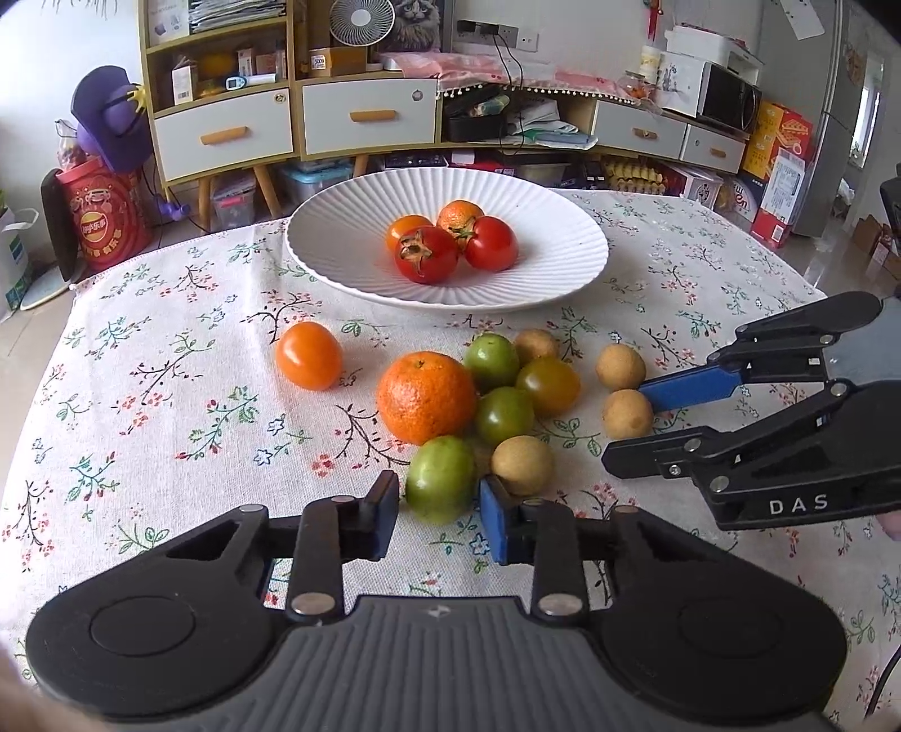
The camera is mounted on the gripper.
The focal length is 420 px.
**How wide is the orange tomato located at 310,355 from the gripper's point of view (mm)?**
My estimate is 31 millimeters.

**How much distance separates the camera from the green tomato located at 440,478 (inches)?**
Its depth is about 5.8 inches.

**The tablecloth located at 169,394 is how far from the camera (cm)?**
The depth is 19.4 centimeters.

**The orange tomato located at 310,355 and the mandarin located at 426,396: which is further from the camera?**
The orange tomato sits farther back.

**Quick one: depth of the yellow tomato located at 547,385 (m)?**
The camera is 0.183 meters from the yellow tomato located at 547,385.

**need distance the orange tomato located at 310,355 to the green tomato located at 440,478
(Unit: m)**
That's roughly 0.089 meters.

